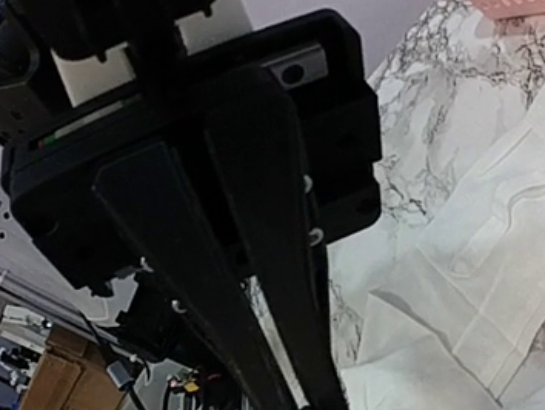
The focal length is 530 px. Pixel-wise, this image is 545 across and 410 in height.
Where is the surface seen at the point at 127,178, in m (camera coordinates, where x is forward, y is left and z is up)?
(0.111, 0.031, 0.006)

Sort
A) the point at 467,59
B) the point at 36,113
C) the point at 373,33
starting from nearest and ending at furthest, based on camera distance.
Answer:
the point at 36,113, the point at 467,59, the point at 373,33

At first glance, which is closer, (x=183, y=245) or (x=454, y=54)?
(x=183, y=245)

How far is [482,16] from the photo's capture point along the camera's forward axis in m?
0.45

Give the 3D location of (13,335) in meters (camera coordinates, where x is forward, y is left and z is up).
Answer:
(1.281, 0.711, -0.334)

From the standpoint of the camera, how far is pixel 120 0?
0.284 ft

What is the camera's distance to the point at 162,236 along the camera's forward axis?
10.6cm

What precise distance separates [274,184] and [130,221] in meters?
0.03

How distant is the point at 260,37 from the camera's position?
0.13 metres

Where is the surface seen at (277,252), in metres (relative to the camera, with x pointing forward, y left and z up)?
(0.104, -0.001, -0.009)

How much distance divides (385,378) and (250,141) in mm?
204

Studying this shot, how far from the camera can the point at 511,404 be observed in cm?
22.3

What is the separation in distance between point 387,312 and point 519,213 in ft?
0.36

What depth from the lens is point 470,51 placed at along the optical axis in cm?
44.0

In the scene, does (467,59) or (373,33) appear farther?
(373,33)

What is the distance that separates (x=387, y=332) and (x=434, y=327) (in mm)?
37

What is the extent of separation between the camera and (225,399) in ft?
1.70

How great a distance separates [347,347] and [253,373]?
11.44 inches

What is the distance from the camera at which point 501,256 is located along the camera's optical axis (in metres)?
0.28

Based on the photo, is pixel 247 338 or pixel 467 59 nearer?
pixel 247 338

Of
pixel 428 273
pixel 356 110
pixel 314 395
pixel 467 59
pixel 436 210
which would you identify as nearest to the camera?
pixel 314 395

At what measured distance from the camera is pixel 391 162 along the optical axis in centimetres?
46.0

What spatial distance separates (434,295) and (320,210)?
0.615ft
